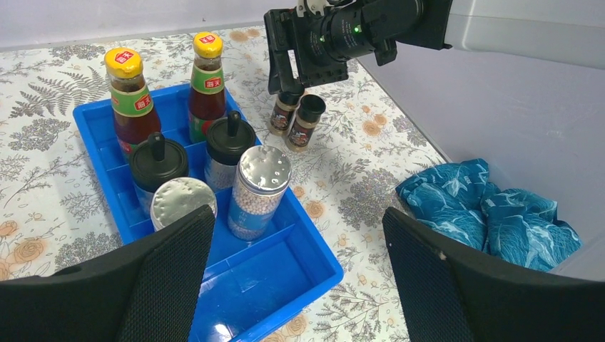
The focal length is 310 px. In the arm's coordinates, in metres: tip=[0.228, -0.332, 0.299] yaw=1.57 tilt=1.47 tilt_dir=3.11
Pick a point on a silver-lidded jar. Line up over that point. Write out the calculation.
Silver-lidded jar: pixel (261, 182)
Spot straight below the gripper: (234, 314)
Gap right in the image ~ -0.002 m
Gap up in the image ~ 0.101 m
Image right, in the arm's axes = (cos(yaw), sin(yaw)) = (cos(1.57), sin(1.57)) = (0.001, 1.000)
Image up, in the arm's axes = (-sin(yaw), cos(yaw)) = (-1.000, 0.001)
Move = gap right * image right + gap up * image up = -0.002 * (0.001, 1.000) + 0.101 * (-1.000, 0.001) = (-0.101, -0.002) m
New position = tip + move = (0.228, -0.332) + (-0.101, -0.002) = (0.127, -0.334) m
Distance to move = sqrt((-0.101)**2 + (-0.002)**2) = 0.101 m
Lined up to begin with (within 0.02 m)? 0.101 >= 0.02, so no
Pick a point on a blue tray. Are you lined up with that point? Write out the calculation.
Blue tray: pixel (270, 274)
Spot straight below the gripper: (234, 314)
Gap right in the image ~ 0.041 m
Gap up in the image ~ 0.052 m
Image right, in the arm's axes = (cos(yaw), sin(yaw)) = (cos(1.57), sin(1.57)) = (0.001, 1.000)
Image up, in the arm's axes = (-sin(yaw), cos(yaw)) = (-1.000, 0.001)
Move = gap right * image right + gap up * image up = 0.041 * (0.001, 1.000) + 0.052 * (-1.000, 0.001) = (-0.052, 0.041) m
New position = tip + move = (0.228, -0.332) + (-0.052, 0.041) = (0.176, -0.291) m
Distance to move = sqrt((-0.052)**2 + 0.041**2) = 0.066 m
Lined up (within 0.02 m)? 0.066 >= 0.02, so no
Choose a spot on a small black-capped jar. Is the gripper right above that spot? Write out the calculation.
Small black-capped jar: pixel (158, 163)
Spot straight below the gripper: (234, 314)
Gap right in the image ~ -0.110 m
Gap up in the image ~ 0.129 m
Image right, in the arm's axes = (cos(yaw), sin(yaw)) = (cos(1.57), sin(1.57)) = (0.001, 1.000)
Image up, in the arm's axes = (-sin(yaw), cos(yaw)) = (-1.000, 0.001)
Move = gap right * image right + gap up * image up = -0.110 * (0.001, 1.000) + 0.129 * (-1.000, 0.001) = (-0.129, -0.110) m
New position = tip + move = (0.228, -0.332) + (-0.129, -0.110) = (0.099, -0.442) m
Distance to move = sqrt((-0.129)**2 + (-0.110)**2) = 0.170 m
Lined up (within 0.02 m)? 0.170 >= 0.02, so no
